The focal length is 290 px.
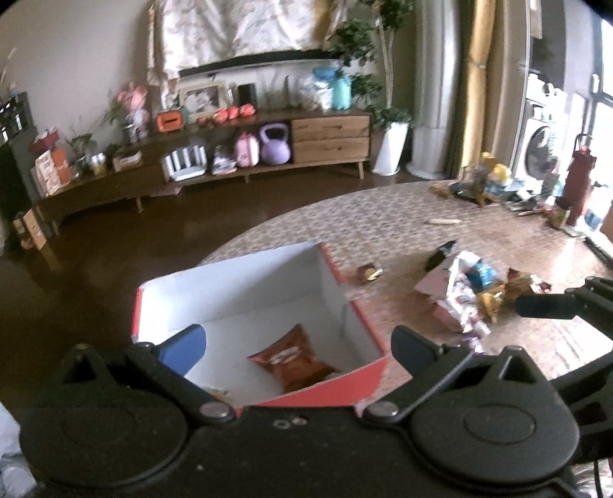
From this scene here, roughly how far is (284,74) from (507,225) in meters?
1.727

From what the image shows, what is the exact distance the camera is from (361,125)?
1651mm

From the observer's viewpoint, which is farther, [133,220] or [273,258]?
[133,220]

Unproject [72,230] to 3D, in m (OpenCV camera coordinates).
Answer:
(-1.790, -0.241, 1.713)

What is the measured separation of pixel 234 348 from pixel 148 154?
68.47 inches

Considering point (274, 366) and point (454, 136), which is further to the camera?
point (454, 136)

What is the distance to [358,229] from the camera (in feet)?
2.060

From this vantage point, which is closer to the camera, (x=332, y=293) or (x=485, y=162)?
(x=332, y=293)

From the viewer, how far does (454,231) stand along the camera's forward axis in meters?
0.609

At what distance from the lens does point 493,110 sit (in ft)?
4.493

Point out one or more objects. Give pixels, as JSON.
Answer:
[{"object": "orange-topped wrapped snack", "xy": [215, 392]}]

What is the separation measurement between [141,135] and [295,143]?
3.534ft

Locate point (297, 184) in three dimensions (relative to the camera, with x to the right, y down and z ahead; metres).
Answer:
(-0.019, -0.524, 1.892)

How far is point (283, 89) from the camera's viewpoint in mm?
1744

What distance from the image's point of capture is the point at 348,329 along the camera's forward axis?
374 millimetres

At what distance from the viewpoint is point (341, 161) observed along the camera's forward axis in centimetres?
179.7

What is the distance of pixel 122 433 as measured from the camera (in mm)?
45

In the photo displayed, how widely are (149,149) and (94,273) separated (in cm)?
87.7
